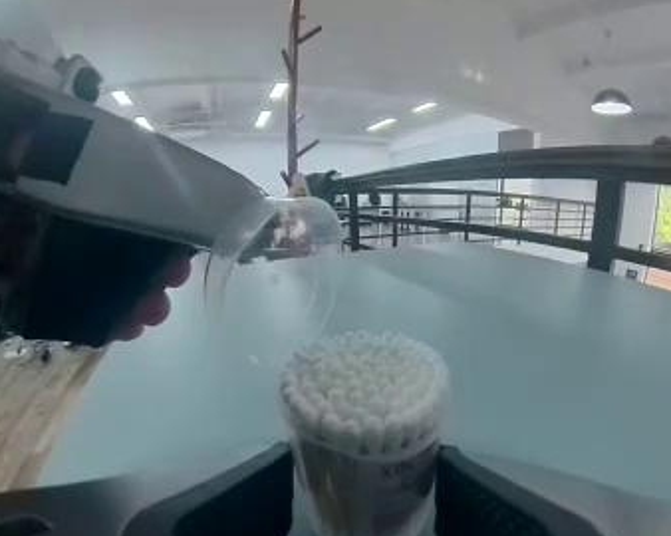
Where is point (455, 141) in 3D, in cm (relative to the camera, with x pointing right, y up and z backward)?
(209.2, 230.6, -497.6)

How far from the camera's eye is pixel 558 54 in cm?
332.8

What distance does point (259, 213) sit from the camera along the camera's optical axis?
0.323 ft

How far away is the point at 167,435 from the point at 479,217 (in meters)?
4.948

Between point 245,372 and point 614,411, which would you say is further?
point 245,372

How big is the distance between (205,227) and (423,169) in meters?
1.185

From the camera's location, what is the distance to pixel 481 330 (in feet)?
0.918

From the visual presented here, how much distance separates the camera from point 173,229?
0.084 meters

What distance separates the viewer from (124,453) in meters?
0.144

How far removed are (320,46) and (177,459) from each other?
407.2 cm

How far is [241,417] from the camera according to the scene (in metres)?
0.180

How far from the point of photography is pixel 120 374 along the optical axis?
9.30 inches

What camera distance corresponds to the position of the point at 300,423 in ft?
0.253

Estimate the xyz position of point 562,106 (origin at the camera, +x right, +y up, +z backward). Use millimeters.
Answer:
(3749, 2892, -4016)

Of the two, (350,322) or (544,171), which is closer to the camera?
(350,322)

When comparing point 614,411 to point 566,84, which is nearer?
point 614,411

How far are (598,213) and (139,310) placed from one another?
2.711 feet

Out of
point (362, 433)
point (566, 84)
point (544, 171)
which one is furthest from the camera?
point (566, 84)

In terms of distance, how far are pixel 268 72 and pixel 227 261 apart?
12.114 ft

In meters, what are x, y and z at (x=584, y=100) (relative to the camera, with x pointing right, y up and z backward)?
(4.187, 3.079, -3.898)

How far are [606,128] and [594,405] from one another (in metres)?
6.891

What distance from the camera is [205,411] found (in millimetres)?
187

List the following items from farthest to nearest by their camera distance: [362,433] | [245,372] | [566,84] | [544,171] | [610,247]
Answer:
[566,84] → [544,171] → [610,247] → [245,372] → [362,433]
